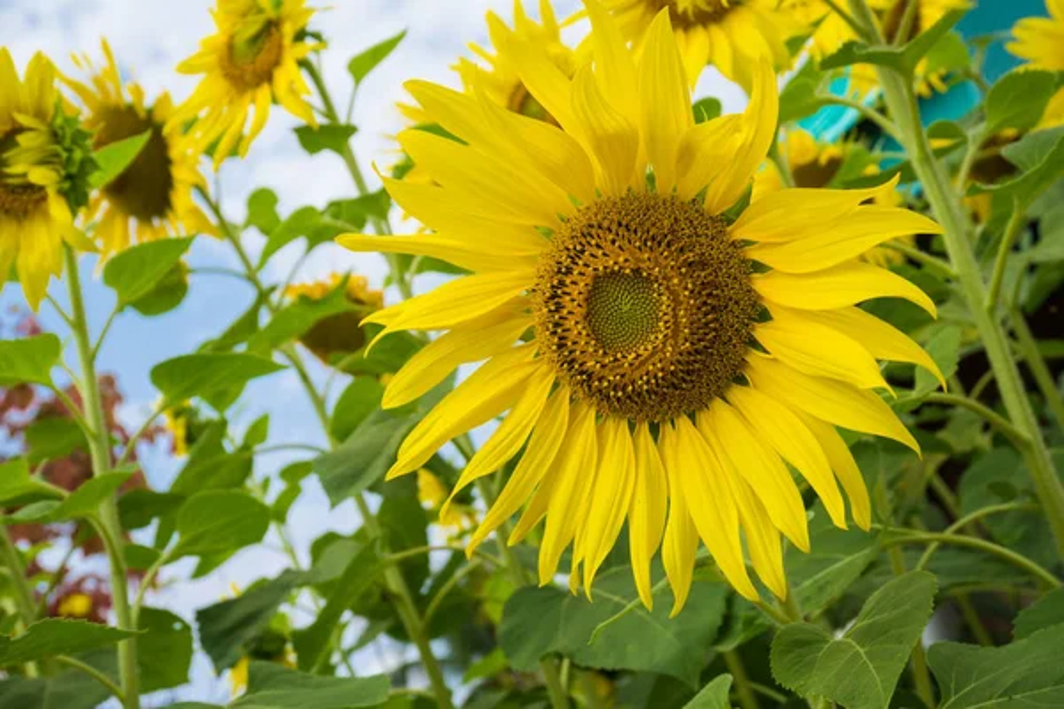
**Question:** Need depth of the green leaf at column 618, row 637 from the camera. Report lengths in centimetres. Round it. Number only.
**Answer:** 92

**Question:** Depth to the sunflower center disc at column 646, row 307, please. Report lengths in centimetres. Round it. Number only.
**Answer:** 82

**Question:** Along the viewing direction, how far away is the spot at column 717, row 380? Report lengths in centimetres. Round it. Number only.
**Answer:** 80

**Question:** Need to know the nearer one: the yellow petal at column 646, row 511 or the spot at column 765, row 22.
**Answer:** yellow petal at column 646, row 511

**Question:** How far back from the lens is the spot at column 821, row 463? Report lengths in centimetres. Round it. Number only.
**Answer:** 75

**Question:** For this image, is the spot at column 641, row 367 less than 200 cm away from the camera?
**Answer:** yes

